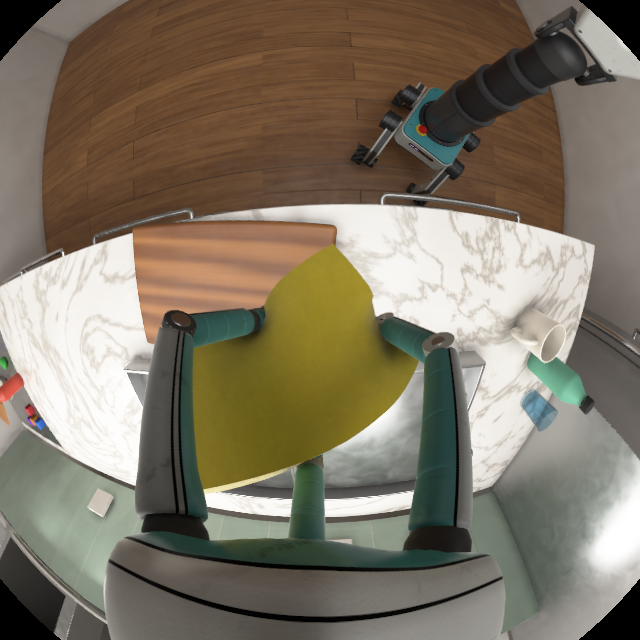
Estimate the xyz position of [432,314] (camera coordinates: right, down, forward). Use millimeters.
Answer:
(188, -9, 386)

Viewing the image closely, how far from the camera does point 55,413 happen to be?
0.556 m

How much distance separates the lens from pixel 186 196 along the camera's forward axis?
1.085 meters

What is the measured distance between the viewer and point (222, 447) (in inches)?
3.89

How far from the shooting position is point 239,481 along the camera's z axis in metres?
0.090

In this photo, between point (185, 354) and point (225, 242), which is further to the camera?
point (225, 242)

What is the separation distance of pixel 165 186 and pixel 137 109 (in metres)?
0.648

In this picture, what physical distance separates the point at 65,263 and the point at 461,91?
3.514 feet

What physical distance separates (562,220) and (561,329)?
166.2 cm

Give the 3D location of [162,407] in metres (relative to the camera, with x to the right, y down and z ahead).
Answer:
(-0.040, 0.022, 0.052)

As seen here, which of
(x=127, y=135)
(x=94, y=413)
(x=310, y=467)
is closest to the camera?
(x=310, y=467)

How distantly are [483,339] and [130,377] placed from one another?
0.709 m

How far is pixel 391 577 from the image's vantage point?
17 millimetres

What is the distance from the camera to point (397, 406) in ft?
1.493

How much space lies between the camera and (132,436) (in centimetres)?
53.8

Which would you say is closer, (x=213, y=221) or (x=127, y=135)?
(x=213, y=221)

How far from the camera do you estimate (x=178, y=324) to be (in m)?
0.083

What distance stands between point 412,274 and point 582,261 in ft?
1.561

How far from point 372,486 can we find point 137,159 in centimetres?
191.1

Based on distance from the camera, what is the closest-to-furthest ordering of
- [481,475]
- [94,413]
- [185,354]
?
[185,354] < [94,413] < [481,475]

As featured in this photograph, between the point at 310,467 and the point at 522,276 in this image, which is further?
the point at 522,276

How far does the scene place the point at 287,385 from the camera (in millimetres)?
112

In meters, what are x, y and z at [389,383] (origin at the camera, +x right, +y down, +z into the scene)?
(0.035, 0.032, 0.118)
